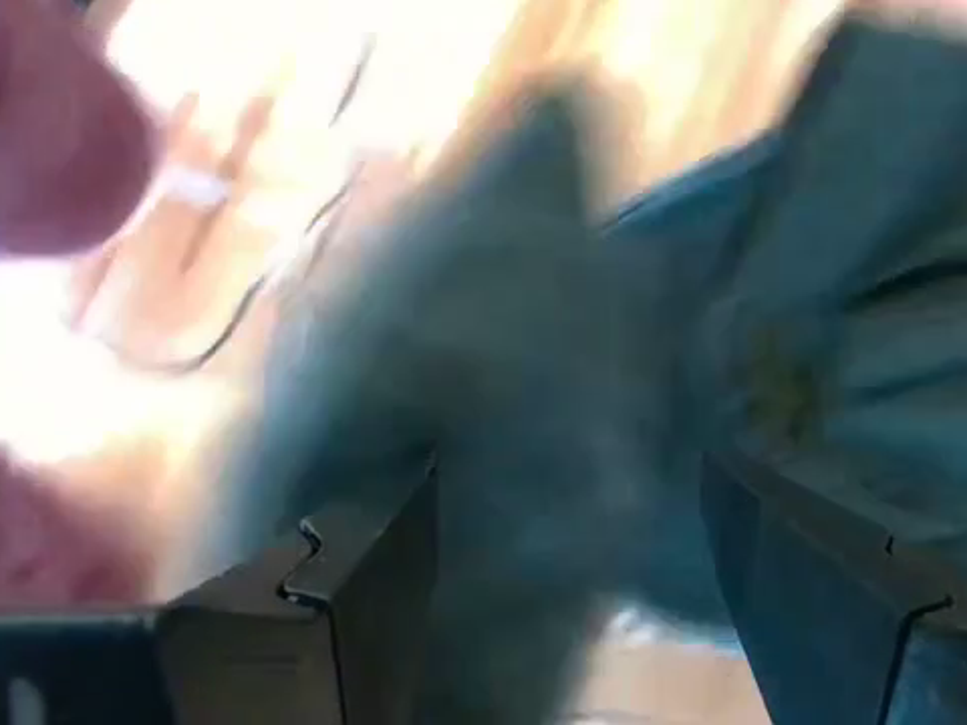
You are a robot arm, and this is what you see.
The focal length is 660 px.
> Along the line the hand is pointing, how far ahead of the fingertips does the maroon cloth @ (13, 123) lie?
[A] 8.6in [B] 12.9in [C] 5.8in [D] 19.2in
A
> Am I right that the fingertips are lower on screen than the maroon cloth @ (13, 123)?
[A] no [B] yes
B
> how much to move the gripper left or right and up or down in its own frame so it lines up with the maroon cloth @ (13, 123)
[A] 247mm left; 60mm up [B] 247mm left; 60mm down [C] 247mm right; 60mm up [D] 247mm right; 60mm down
A
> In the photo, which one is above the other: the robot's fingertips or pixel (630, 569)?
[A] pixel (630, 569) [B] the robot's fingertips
B
